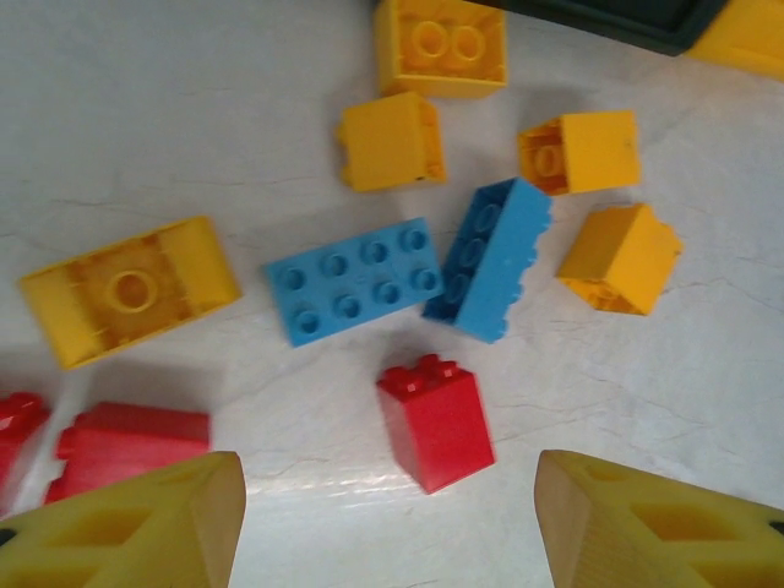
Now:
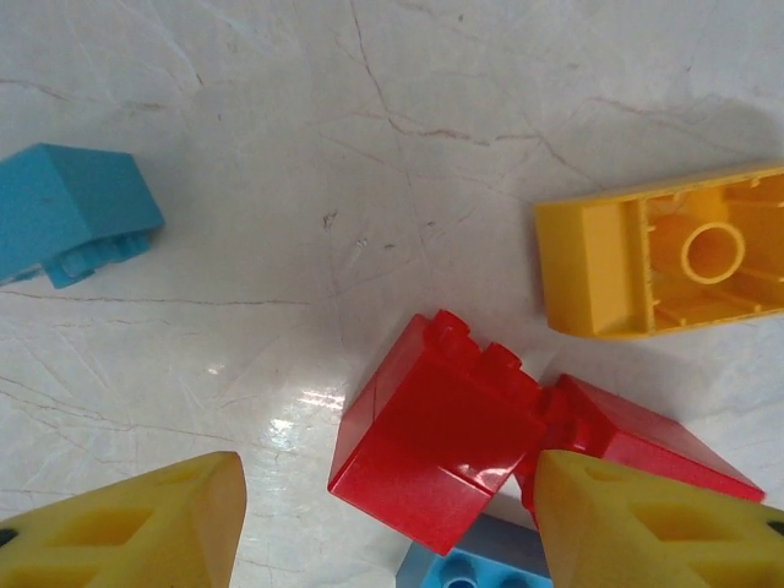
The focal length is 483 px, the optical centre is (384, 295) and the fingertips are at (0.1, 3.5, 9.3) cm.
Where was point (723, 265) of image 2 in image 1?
[143, 297]
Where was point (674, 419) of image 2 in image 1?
[205, 412]
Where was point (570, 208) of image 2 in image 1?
[25, 283]
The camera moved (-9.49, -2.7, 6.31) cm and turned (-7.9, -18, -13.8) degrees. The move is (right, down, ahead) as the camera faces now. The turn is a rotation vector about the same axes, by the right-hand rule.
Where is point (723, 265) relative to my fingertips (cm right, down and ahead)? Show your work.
Match in image 1: (143, 297)
Lens distortion: small
Corrected for the turn = (143, 297) rotated by (7.9, 18, 13.8) degrees = (322, 197)
Shift in x = 322 − 723 = -401 px
Pixels from centre = 322 − 384 = -62 px
Depth = (focal length × move right − pixels from centre × move ahead) / shift = (483 × (-9.49) − (-62) × 6.31) / (-401) = (-4583.67 − (-391.22)) / (-401) = -4192.45 / (-401) = 10.5 cm
Right of the camera = (x − centre x) × depth / focal length = (723 − 384) × 10.5 / 483 = 7.4 cm
Down from the camera = (y − centre y) × depth / focal length = (265 − 295) × 10.5 / 483 = -0.7 cm
From the fingertips = (right, down, depth) − fingertips = (7.4, -0.7, 10.5) − (0.1, 3.5, 9.3) = (7.3, -4.2, 1.2) cm
Is that point where the fingertips would close? no
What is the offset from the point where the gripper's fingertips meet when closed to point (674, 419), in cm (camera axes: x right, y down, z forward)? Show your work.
Match in image 1: (205, 412)
Lens distortion: small
Corrected for the turn = (205, 412) rotated by (7.9, 18, 13.8) degrees = (352, 314)
Shift in x = 352 − 674 = -322 px
Pixels from centre = 352 − 384 = -32 px
Depth = (focal length × move right − pixels from centre × move ahead) / shift = (483 × (-9.49) − (-32) × 6.31) / (-322) = (-4583.67 − (-201.92)) / (-322) = -4381.75 / (-322) = 13.6 cm
Right of the camera = (x − centre x) × depth / focal length = (674 − 384) × 13.6 / 483 = 8.2 cm
Down from the camera = (y − centre y) × depth / focal length = (419 − 295) × 13.6 / 483 = 3.5 cm
From the fingertips = (right, down, depth) − fingertips = (8.2, 3.5, 13.6) − (0.1, 3.5, 9.3) = (8.1, 0.0, 4.3) cm
Is that point where the fingertips would close? no
